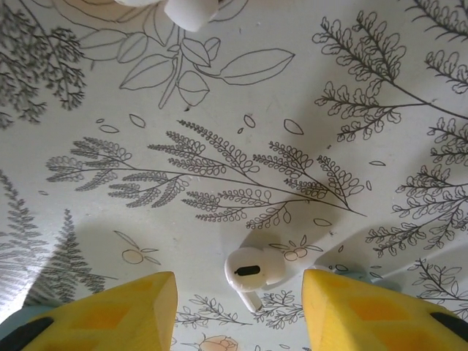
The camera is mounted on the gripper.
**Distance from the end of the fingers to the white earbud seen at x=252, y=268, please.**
Approx. 1.0 centimetres

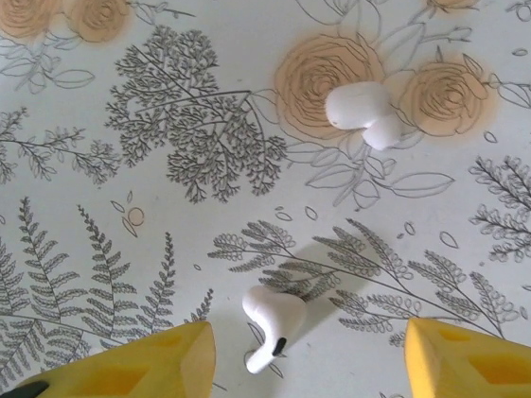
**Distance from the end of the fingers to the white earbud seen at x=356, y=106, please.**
Approx. 7.2 centimetres

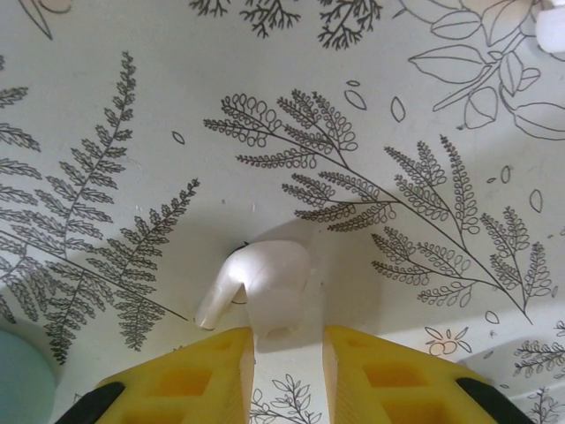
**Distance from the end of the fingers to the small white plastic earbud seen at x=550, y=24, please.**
Approx. 9.4 centimetres

